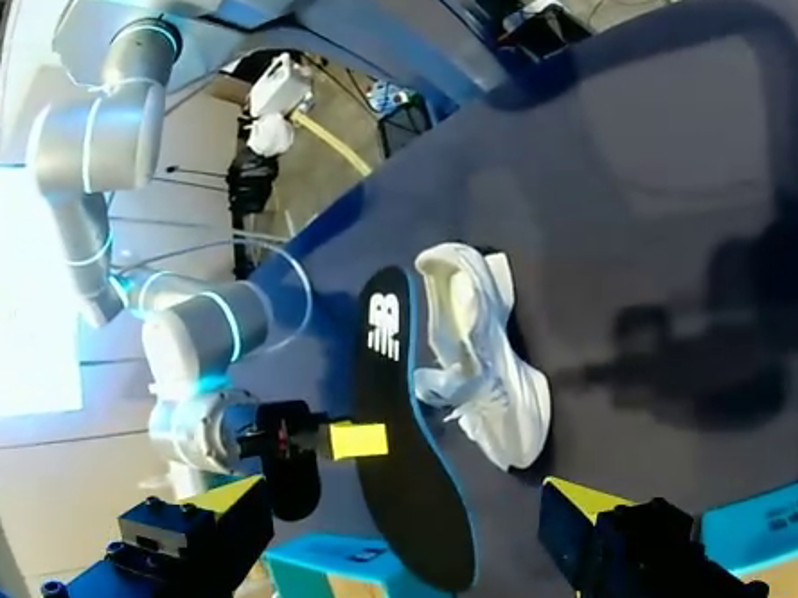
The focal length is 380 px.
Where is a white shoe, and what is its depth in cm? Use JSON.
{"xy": [495, 394], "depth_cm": 40.4}
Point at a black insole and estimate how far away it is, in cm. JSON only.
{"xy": [412, 494], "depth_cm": 25.2}
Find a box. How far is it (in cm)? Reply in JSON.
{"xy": [320, 582], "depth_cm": 73.2}
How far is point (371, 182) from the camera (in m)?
0.638
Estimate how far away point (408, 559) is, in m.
0.261
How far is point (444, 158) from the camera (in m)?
0.540
